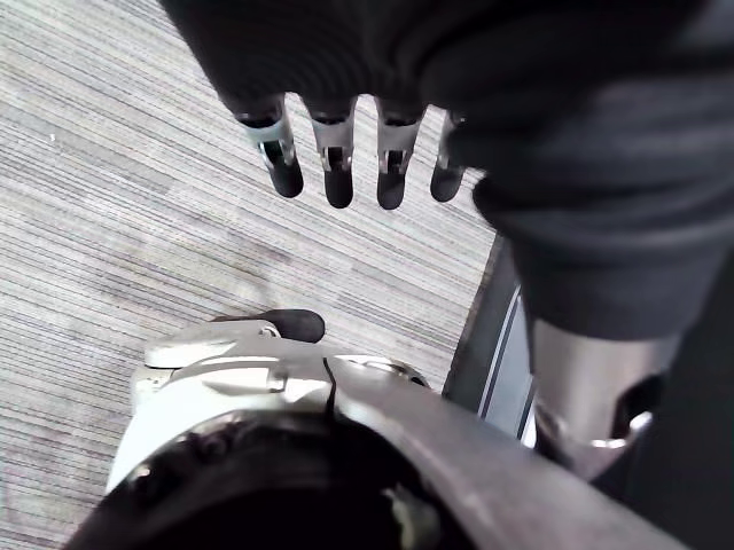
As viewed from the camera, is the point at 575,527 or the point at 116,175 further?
the point at 116,175

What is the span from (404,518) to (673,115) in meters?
0.09

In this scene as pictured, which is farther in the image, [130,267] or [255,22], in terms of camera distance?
[130,267]

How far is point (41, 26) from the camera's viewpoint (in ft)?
1.61

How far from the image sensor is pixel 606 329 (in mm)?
65

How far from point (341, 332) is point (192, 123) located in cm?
41.6

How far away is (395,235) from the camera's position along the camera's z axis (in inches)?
25.91

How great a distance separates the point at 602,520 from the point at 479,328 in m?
0.61

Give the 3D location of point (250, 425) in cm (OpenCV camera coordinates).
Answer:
(-3.9, 4.4, 10.8)

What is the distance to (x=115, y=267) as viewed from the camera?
0.52 m

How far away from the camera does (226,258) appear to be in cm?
56.3

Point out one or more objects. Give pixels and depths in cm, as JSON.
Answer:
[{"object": "floor", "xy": [116, 172], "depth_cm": 51.9}]

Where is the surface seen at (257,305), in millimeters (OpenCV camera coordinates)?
(-199, 33, 575)

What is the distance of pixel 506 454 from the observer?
83 millimetres

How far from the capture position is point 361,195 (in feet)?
2.10

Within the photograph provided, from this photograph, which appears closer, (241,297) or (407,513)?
(407,513)

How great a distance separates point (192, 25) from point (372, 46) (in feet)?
0.13

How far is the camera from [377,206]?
0.65 m
